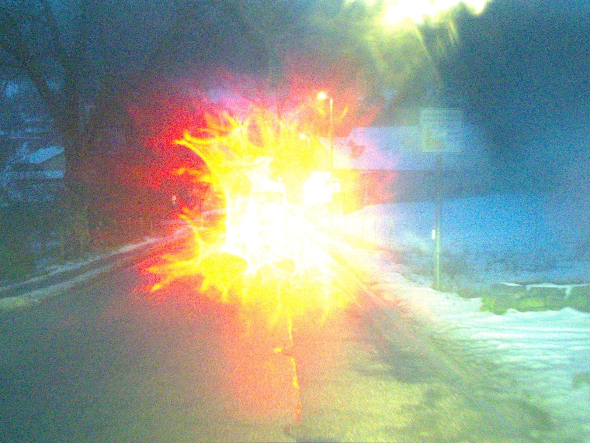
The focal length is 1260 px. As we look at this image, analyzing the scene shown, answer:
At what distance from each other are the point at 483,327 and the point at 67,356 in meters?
4.73

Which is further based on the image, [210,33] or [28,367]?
[210,33]

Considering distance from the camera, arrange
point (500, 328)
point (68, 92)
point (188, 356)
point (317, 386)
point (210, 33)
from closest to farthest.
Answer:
point (317, 386) < point (188, 356) < point (500, 328) < point (210, 33) < point (68, 92)

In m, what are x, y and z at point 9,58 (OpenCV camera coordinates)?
(-10.15, -5.77, 45.02)

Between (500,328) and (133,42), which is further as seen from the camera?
(133,42)

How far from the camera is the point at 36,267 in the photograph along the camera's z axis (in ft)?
116

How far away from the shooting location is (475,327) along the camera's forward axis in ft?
47.2

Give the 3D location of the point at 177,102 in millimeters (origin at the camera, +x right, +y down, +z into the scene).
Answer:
(-4074, -4123, 43935)

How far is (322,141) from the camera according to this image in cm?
7229

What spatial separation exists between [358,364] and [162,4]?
4160 cm

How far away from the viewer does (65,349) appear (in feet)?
44.6

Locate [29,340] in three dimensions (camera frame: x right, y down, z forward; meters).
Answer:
(-2.98, 1.33, 14.23)

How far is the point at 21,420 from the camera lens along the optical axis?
29.3 feet

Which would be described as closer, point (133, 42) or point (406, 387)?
point (406, 387)

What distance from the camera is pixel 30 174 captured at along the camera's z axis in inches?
1176

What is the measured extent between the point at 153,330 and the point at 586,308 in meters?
5.07

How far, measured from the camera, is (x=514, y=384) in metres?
10.3

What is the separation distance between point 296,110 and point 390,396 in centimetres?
6292

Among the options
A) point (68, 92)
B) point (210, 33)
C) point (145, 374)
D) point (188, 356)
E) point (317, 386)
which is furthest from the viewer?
point (68, 92)

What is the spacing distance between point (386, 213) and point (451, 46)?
51799mm

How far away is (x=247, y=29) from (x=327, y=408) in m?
40.8

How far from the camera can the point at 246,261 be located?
33722 millimetres

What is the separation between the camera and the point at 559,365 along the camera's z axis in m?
11.5
